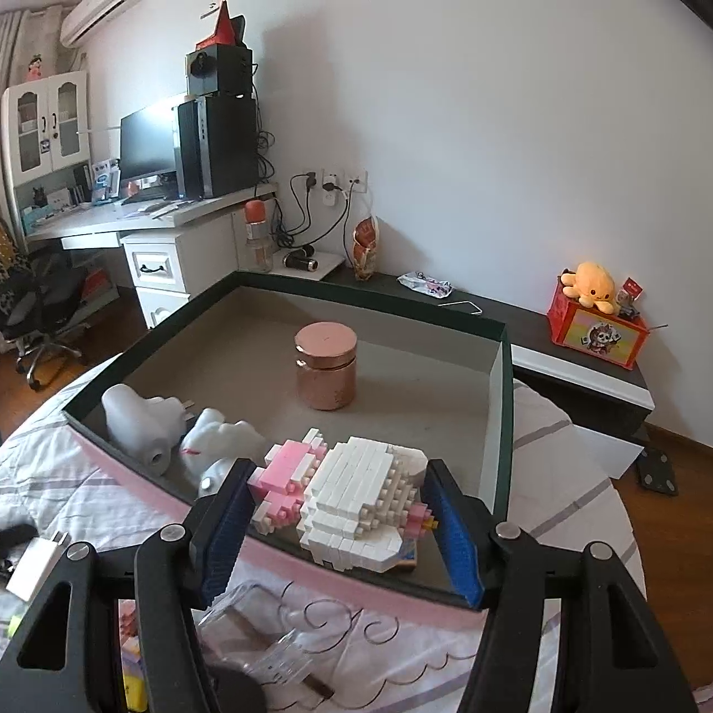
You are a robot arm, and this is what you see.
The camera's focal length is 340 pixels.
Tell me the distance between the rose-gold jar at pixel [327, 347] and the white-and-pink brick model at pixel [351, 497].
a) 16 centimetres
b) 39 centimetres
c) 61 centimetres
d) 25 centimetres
a) 16 centimetres
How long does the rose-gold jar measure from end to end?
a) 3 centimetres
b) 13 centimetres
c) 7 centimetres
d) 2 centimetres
c) 7 centimetres
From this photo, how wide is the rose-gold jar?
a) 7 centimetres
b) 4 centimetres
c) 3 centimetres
b) 4 centimetres
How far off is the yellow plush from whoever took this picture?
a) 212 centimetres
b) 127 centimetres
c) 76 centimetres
c) 76 centimetres
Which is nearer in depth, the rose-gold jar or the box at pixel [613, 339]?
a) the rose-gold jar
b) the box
a) the rose-gold jar
